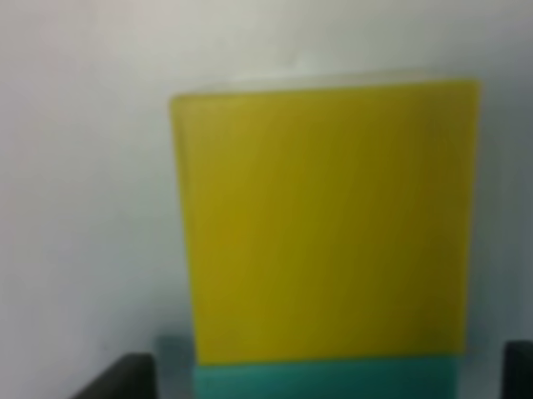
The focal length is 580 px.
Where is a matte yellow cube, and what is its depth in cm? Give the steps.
Position in the image: (326, 197)
Endpoints: (186, 229), (469, 215)
Apparent size = sqrt((469 - 186)^2 + (229 - 215)^2) = 283 px
Physical size ≈ 4.2 cm
Distance = focal length * physical size / apparent size = 580 * 4.2 / 283 = 8.6 cm
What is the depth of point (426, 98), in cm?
8.0
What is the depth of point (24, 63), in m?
0.11
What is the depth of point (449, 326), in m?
0.09
